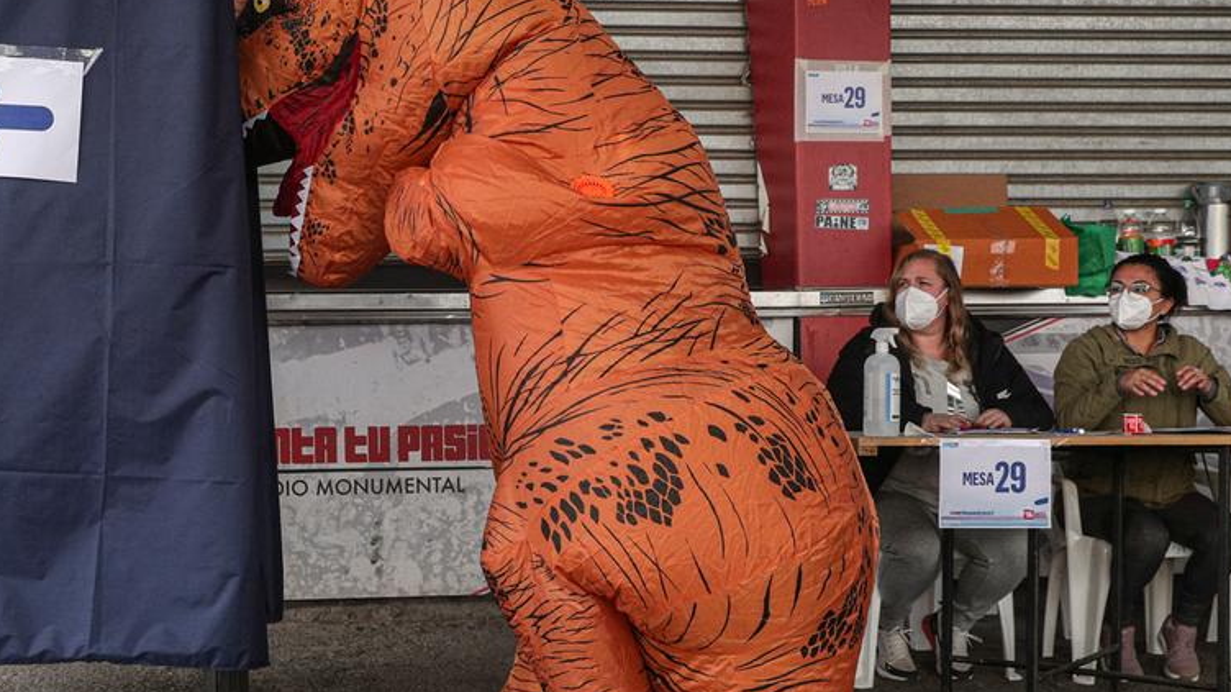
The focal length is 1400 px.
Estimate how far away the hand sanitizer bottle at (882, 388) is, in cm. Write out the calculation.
Edges: (883, 327), (881, 436)
Physical size ≈ 39.4 cm
Size in the image = sqrt((883 - 881)^2 + (436 - 327)^2) = 109 px
Distance = focal length * physical size / size in the image = 1400 * 39.4 / 109 = 506.1 cm
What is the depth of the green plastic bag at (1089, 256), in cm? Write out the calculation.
Edges: (1089, 221), (1089, 296)
Physical size ≈ 34.7 cm
Size in the image = 296 - 221 = 75 px
Distance = focal length * physical size / size in the image = 1400 * 34.7 / 75 = 647.7 cm
